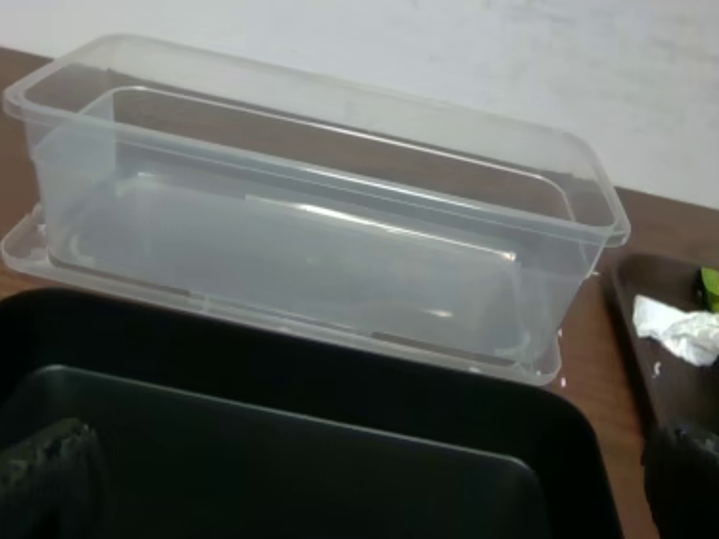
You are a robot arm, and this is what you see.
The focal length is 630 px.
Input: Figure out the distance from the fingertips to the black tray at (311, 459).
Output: 199 millimetres
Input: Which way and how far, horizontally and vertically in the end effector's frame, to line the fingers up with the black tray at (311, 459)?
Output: left: 27 millimetres; down: 142 millimetres
